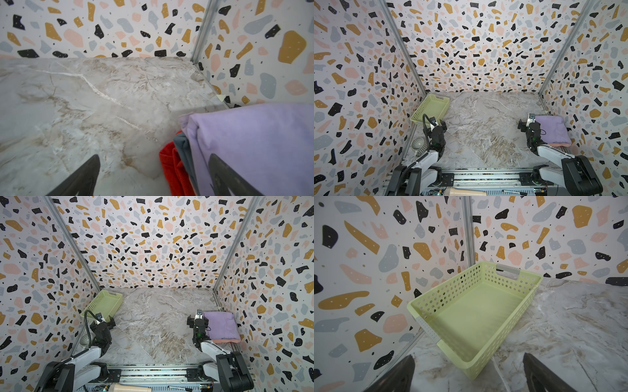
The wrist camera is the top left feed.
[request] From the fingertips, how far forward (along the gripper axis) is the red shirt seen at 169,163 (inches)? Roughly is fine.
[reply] 2 in
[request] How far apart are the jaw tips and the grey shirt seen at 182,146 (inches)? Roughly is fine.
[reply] 4 in
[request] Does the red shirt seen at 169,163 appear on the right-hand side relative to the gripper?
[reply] Yes
